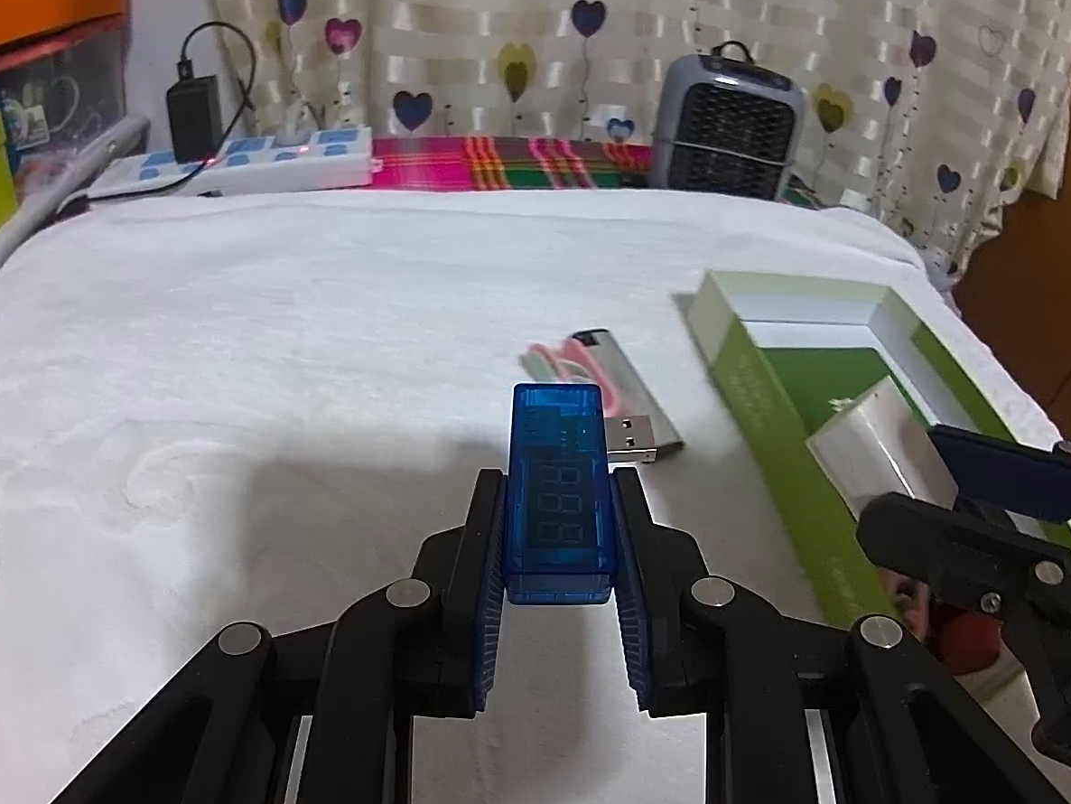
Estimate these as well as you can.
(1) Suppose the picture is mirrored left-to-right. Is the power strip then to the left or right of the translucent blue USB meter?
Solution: right
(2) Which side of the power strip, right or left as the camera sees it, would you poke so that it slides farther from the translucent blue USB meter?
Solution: right
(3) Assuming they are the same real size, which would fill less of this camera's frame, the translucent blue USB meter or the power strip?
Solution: the power strip
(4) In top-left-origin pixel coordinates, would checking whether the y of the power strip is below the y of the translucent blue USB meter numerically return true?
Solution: yes
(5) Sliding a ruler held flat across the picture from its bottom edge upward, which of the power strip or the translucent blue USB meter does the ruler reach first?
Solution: the translucent blue USB meter
